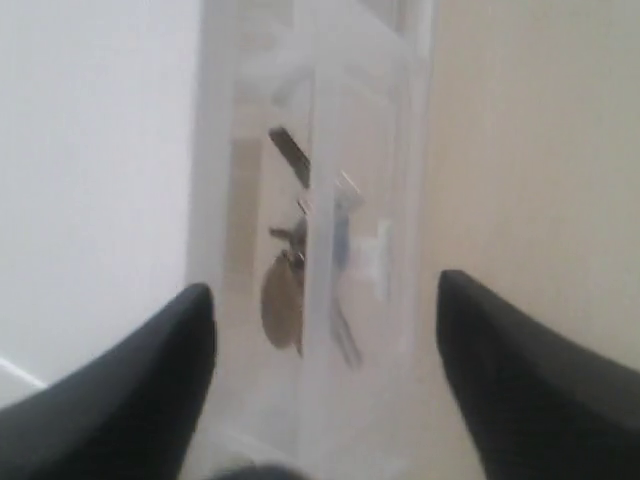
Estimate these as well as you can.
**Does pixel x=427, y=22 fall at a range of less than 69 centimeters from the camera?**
yes

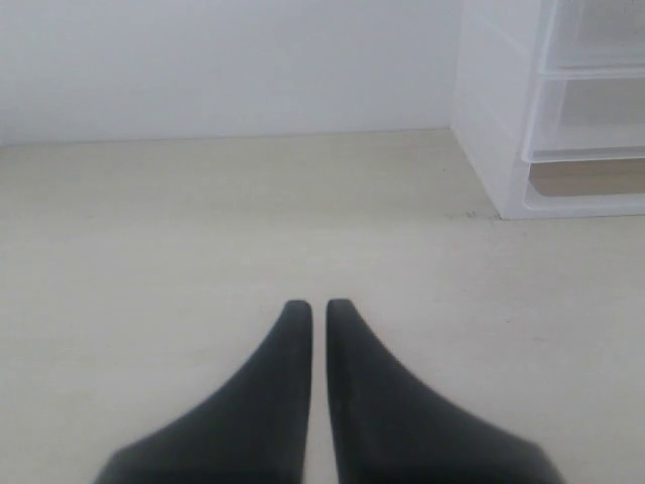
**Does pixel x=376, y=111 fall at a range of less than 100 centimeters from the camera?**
yes

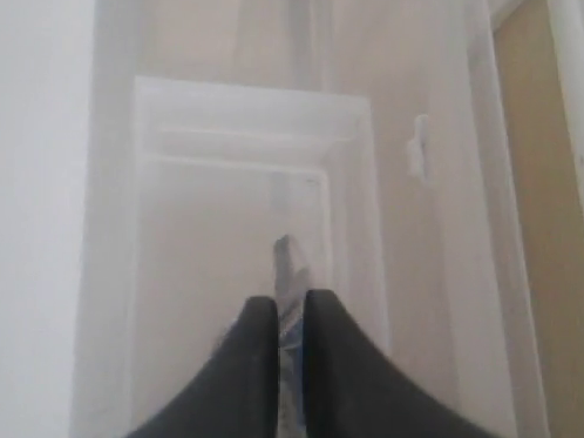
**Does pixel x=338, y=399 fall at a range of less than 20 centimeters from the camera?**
yes

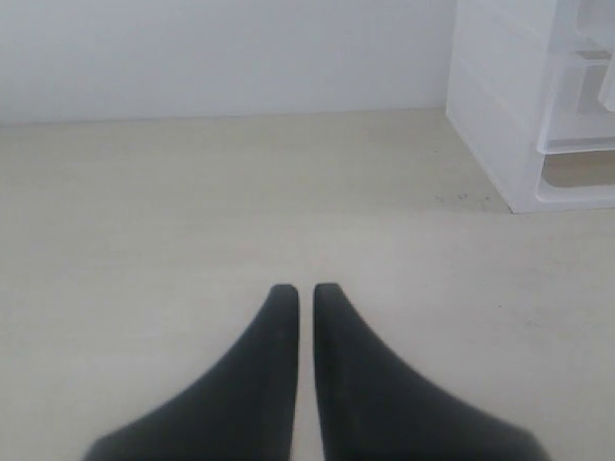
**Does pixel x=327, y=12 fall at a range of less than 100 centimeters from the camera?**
yes

